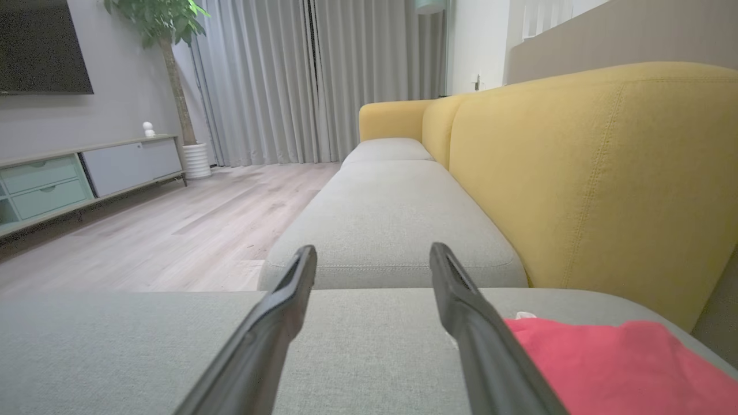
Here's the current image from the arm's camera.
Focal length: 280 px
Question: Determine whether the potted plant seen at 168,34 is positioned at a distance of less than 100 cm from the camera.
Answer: no

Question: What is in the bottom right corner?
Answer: It is a piece of bright pinkish-red fabric.

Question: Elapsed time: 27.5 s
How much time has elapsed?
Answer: 27.5 seconds

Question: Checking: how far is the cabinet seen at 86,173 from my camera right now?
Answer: 181 cm

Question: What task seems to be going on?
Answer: Probably picking up cloth from a sofa

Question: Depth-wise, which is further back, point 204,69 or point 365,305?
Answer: point 204,69

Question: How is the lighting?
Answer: The scene is evenly lit with soft, bright light.

